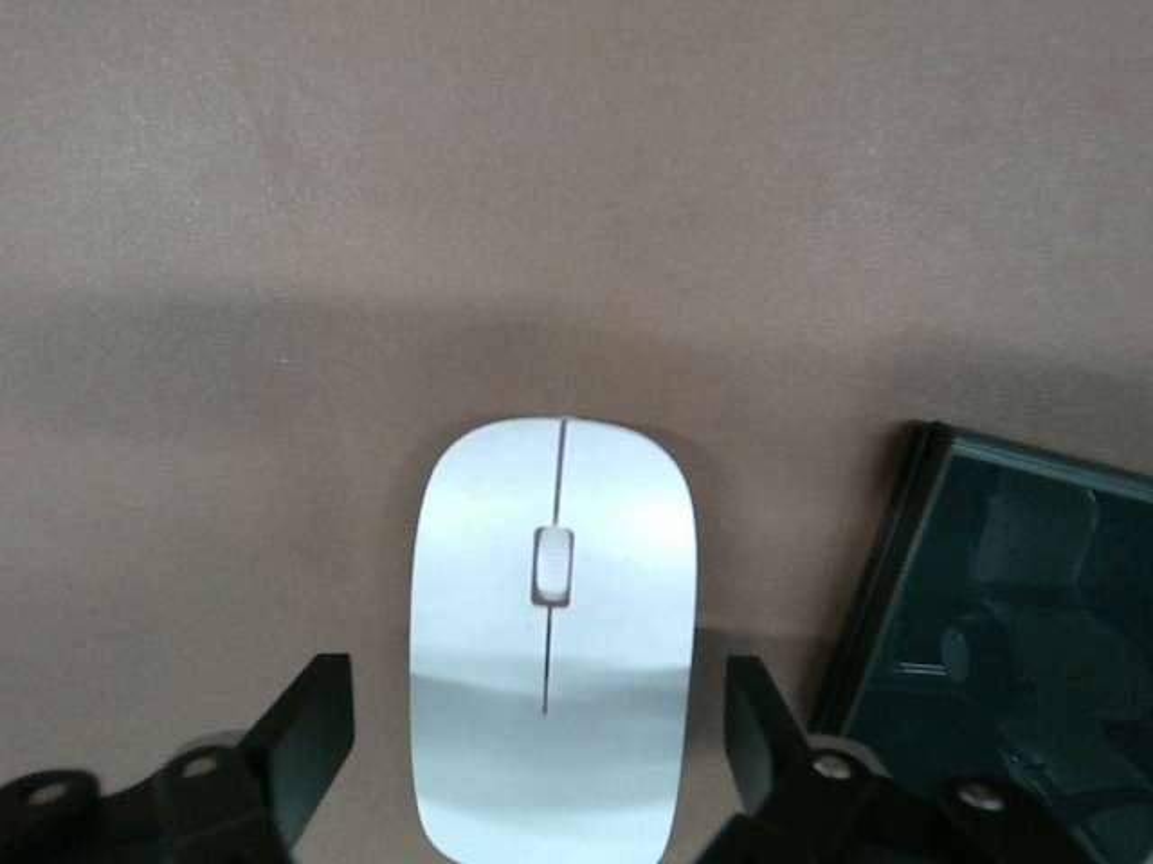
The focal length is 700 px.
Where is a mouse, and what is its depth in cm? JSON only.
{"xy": [553, 616], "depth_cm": 13.2}
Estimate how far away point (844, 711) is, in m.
0.145
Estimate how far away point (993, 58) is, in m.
0.128
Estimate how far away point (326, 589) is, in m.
0.160
